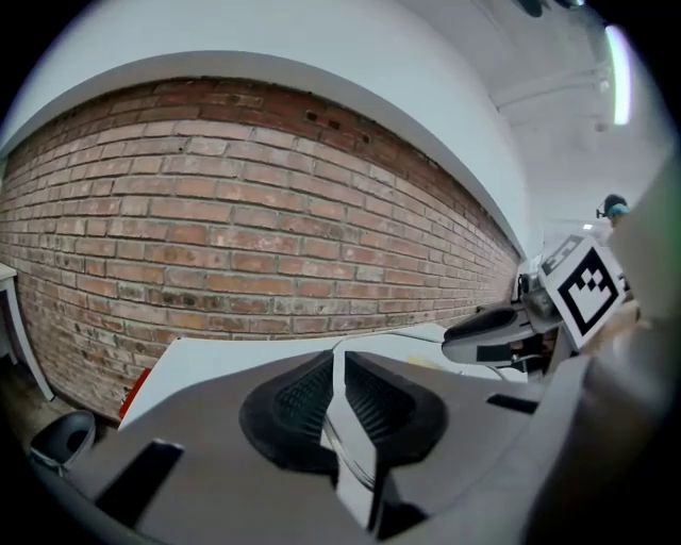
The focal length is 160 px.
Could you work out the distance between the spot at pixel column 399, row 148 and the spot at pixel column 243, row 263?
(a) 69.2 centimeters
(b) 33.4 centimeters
a
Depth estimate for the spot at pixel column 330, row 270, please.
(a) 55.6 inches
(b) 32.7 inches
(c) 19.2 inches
c
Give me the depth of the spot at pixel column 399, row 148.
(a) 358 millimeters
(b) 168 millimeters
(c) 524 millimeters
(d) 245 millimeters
c
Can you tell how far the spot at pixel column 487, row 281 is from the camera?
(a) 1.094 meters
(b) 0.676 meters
a
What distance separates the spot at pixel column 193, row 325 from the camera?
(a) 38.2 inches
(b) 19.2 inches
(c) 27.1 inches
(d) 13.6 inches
d
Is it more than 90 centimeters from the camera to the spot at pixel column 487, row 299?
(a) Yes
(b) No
a
